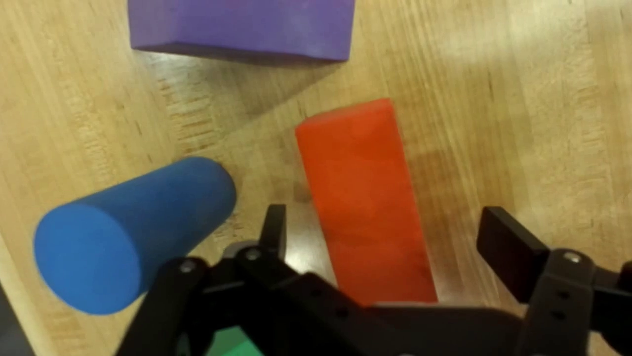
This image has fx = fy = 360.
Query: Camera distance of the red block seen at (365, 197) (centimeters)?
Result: Roughly 13.2cm.
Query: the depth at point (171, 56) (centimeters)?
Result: About 17.5cm.
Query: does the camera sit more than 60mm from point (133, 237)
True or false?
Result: True.
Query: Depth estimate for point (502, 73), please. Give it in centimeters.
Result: 15.1cm, roughly.
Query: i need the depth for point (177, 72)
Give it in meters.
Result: Somewhere near 0.177m.
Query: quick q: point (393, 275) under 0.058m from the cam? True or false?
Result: False.
